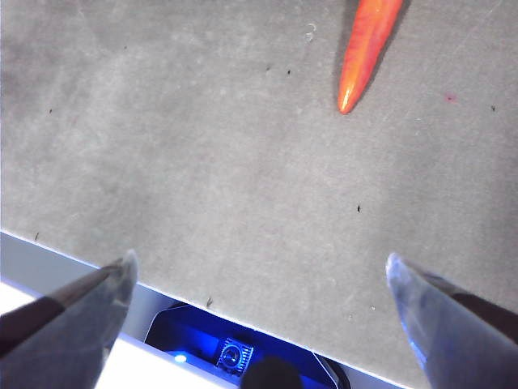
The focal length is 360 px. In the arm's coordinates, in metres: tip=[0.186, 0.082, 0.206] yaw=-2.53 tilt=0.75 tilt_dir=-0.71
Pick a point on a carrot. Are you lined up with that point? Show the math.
Carrot: pixel (376, 15)
Going straight down, the gripper lands at: (313, 301)
Gap right in the picture ≈ 0.071 m
Gap up in the picture ≈ 0.255 m
Picture right, in the arm's axes = (cos(yaw), sin(yaw)) = (cos(-2.53), sin(-2.53)) = (-0.819, -0.574)
Picture up, in the arm's axes = (-sin(yaw), cos(yaw)) = (0.574, -0.819)
Move = gap right · picture right + gap up · picture up = 0.071 · (-0.819, -0.574) + 0.255 · (0.574, -0.819) = (0.088, -0.250) m
Target = tip + move = (0.186, 0.082) + (0.088, -0.250) = (0.274, -0.168) m
Distance to move = √(0.088² + (-0.250)²) = 0.265 m
Lined up (within 0.02 m)? 0.265 ≥ 0.02, so no
